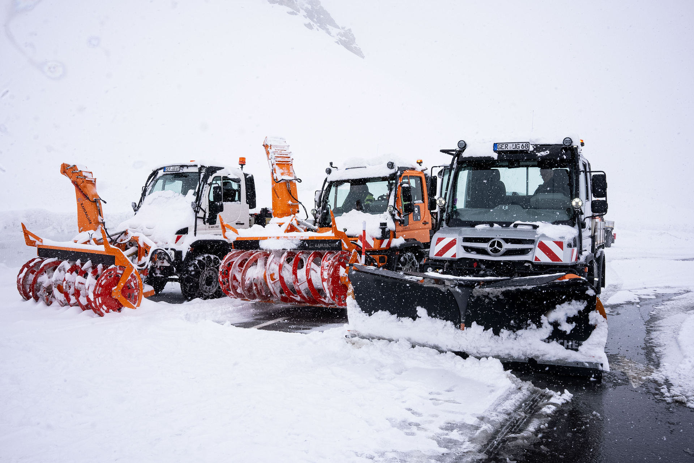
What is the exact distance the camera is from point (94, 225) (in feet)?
30.5

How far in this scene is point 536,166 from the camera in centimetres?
599

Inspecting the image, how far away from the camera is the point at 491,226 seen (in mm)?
5762

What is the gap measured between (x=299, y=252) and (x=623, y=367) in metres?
4.81

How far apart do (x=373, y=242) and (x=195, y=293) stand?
3938mm

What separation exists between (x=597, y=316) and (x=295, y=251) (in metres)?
4.76

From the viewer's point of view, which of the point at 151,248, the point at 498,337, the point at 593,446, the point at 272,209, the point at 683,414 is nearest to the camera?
the point at 593,446

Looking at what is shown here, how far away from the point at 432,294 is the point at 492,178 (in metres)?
2.16

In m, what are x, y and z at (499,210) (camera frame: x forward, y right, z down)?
(5.99, 2.01, -0.27)

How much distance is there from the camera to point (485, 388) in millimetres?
4234

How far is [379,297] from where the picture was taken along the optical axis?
5.34 metres

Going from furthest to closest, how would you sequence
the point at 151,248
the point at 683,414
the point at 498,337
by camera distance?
the point at 151,248 → the point at 498,337 → the point at 683,414

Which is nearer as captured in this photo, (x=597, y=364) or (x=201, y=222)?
(x=597, y=364)

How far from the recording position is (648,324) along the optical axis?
7316mm

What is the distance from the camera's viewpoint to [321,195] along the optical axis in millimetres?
8672

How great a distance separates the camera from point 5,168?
3381cm

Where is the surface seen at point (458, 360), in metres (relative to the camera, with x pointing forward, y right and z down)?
(4.79, 1.17, 1.35)

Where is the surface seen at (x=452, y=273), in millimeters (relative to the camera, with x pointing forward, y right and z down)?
(5711, 1315, 532)

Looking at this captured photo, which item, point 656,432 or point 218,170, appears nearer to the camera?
point 656,432

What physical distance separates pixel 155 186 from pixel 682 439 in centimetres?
953

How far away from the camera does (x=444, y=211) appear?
249 inches

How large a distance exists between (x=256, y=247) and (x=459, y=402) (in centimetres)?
514
